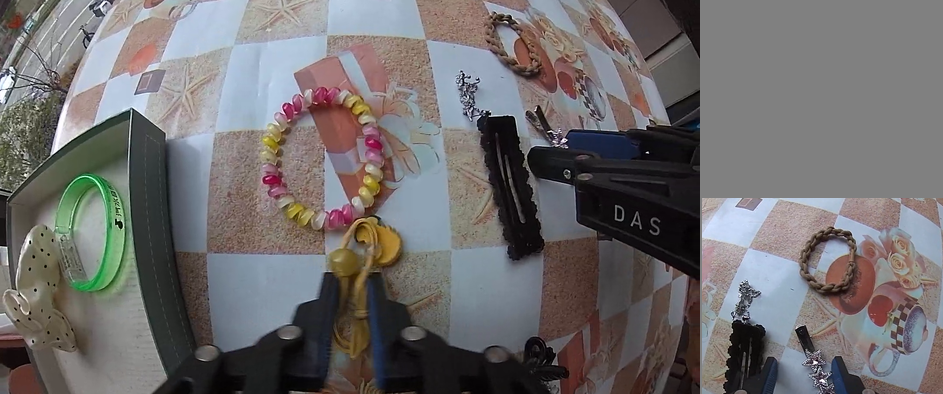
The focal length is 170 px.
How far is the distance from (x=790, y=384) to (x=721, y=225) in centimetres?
16.7

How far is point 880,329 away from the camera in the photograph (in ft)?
0.438

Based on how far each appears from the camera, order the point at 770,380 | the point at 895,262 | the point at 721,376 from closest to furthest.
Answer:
the point at 770,380, the point at 721,376, the point at 895,262

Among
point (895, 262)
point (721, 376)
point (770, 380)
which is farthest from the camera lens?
point (895, 262)

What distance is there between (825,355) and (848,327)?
0.029m

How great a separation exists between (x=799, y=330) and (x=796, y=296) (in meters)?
0.028

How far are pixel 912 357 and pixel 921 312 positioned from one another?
4.3 centimetres

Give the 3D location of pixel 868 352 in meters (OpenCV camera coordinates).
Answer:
(0.039, 0.045, 0.128)

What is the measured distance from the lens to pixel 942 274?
0.513 ft

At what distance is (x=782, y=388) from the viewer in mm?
114

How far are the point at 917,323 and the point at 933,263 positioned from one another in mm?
74

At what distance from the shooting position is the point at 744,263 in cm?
13.5

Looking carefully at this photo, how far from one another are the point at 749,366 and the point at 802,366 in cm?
4.2

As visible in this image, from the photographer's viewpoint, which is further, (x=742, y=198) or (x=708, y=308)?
(x=742, y=198)

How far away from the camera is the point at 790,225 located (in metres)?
0.148

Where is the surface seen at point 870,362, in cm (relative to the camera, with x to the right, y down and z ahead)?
(4.0, 5.2, 12.6)

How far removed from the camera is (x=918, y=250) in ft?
0.520

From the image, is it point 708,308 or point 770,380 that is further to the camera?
point 708,308

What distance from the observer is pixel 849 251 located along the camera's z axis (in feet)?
0.484

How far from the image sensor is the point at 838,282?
139mm

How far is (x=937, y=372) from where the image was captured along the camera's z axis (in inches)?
5.10

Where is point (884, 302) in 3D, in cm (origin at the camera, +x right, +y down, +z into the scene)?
(5.4, 0.4, 14.0)

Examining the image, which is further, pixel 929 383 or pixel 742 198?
pixel 742 198
